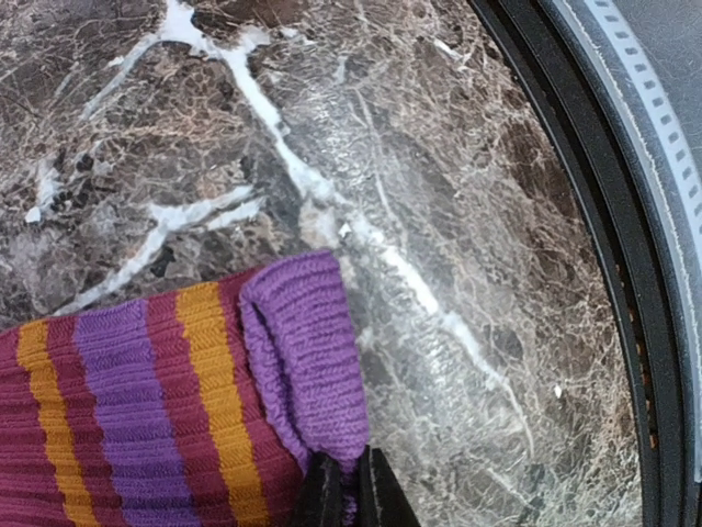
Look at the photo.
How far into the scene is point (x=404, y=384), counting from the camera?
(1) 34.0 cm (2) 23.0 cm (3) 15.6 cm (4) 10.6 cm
(4)
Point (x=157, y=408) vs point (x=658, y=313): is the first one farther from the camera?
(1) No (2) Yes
(1)
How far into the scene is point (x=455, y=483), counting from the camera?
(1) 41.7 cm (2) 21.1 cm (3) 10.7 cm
(3)
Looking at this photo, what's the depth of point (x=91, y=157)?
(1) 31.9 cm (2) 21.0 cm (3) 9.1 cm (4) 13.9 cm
(3)
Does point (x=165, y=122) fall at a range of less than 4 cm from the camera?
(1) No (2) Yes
(1)
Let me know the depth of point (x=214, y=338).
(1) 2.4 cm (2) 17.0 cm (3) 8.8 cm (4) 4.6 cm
(3)
